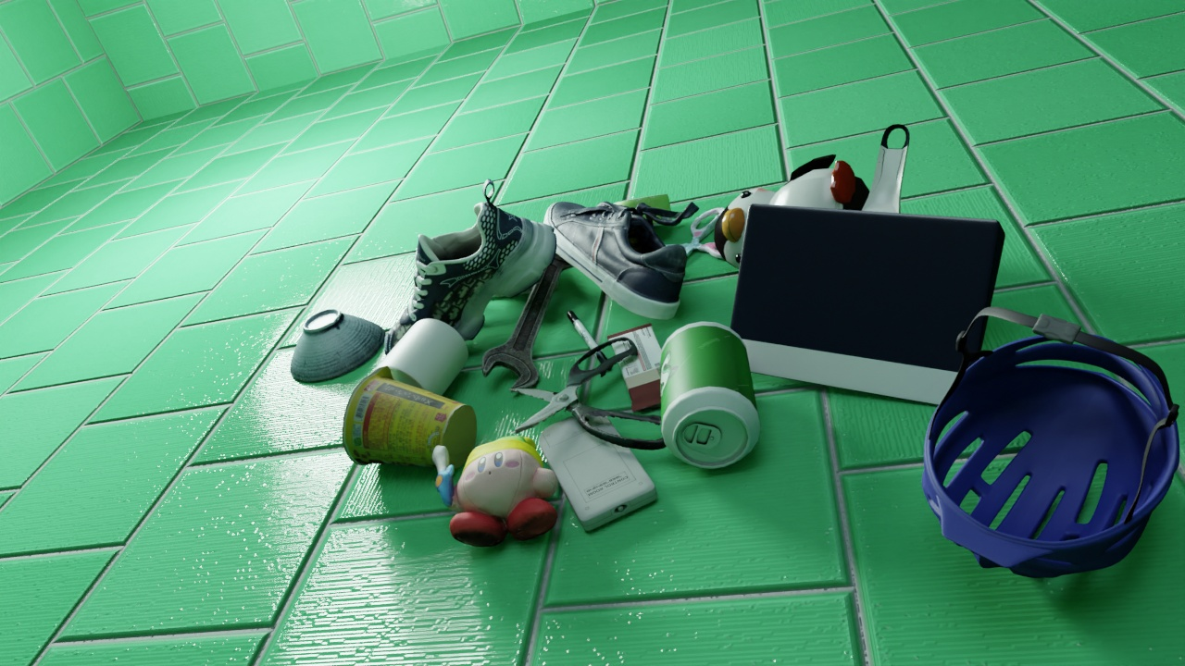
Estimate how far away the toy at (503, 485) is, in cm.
80.0
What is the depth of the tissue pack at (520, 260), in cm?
120.7
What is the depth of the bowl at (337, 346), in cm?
115.5
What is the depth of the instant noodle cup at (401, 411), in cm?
89.0
